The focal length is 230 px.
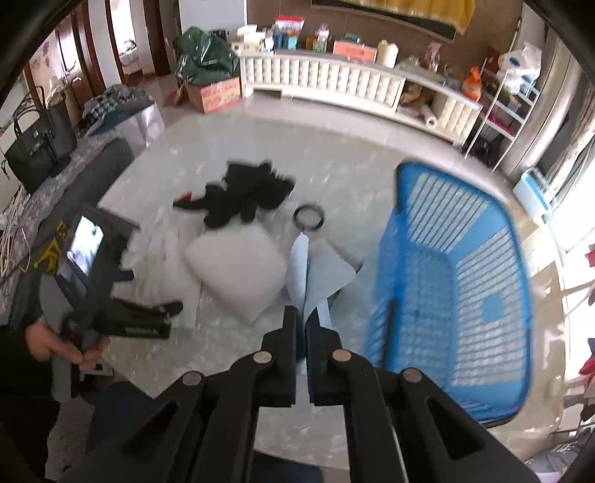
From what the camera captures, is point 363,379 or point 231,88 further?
point 231,88

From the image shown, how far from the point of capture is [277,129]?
0.470 m

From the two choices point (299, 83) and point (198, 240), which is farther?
point (299, 83)

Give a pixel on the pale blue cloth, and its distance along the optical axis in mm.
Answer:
(316, 275), 126 mm

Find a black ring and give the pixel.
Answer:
(309, 217)

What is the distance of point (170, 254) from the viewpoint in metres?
0.284

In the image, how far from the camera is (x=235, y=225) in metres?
0.298

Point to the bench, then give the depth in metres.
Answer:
[223, 357], 0.243 metres

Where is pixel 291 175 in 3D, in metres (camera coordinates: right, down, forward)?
(-0.014, -0.138, 0.392)

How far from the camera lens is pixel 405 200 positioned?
0.652 feet

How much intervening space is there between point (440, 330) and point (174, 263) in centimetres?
37.7

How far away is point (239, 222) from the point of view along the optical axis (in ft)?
0.986

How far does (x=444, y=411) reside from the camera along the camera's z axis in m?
0.042

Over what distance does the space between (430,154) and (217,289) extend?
1.467 metres

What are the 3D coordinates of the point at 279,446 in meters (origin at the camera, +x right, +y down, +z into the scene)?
(-0.023, 0.223, 0.191)

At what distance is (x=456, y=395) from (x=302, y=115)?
1527 millimetres

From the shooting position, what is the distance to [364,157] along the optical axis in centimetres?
43.3

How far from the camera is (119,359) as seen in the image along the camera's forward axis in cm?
22.2

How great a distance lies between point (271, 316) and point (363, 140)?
16.93 inches

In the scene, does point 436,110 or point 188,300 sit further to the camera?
point 436,110
